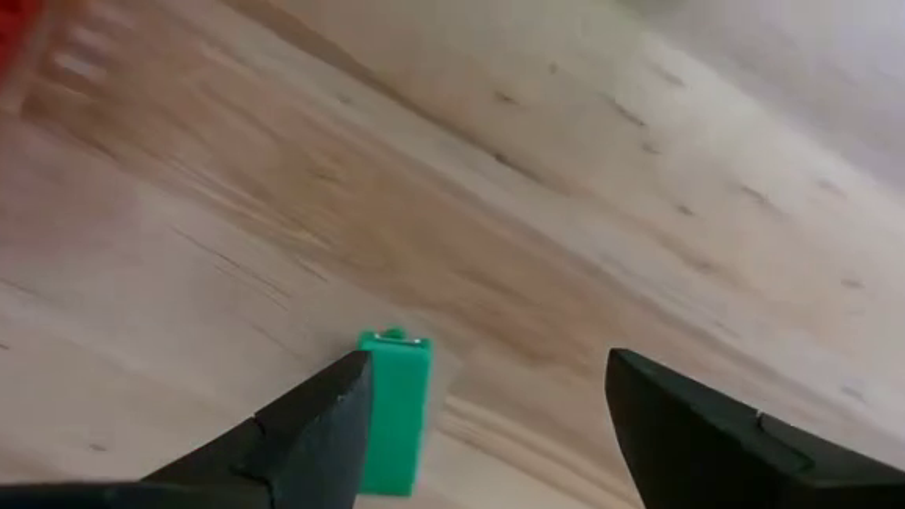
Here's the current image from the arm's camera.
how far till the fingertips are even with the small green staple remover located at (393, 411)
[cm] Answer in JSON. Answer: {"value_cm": 0.7}
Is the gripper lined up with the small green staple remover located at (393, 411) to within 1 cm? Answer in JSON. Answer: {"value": false}
